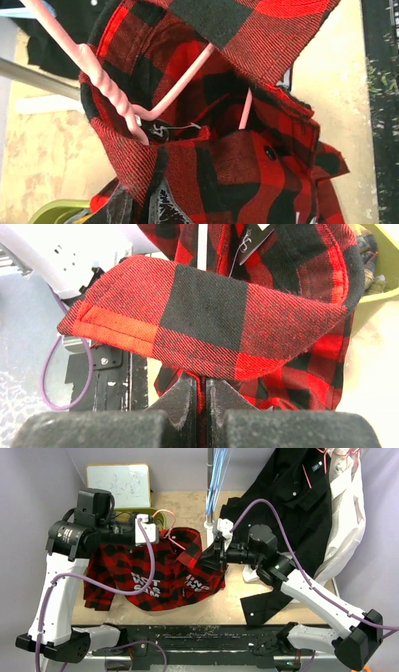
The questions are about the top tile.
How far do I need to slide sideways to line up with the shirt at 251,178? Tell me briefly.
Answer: Should be 6.7 centimetres to the right.
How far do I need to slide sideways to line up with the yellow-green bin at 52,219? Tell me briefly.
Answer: Should be 14.7 centimetres to the left.
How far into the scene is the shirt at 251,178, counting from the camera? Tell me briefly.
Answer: 21.4 centimetres from the camera.
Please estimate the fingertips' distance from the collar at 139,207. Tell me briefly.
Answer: Roughly 3.5 centimetres.
